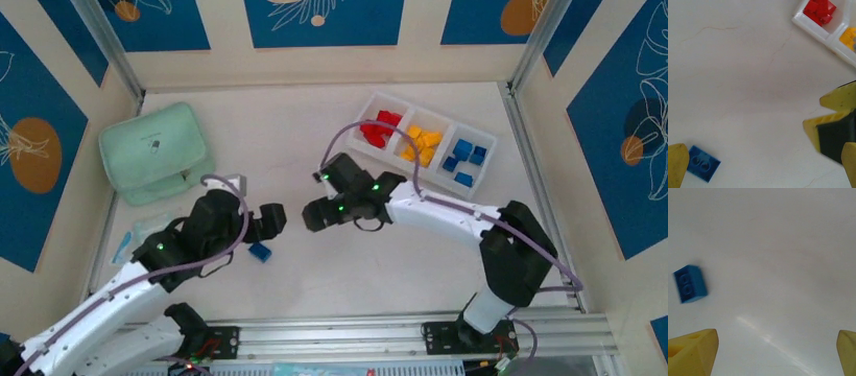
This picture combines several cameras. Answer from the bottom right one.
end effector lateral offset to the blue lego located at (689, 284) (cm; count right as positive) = -12.3
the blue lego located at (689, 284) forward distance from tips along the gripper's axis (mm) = 120
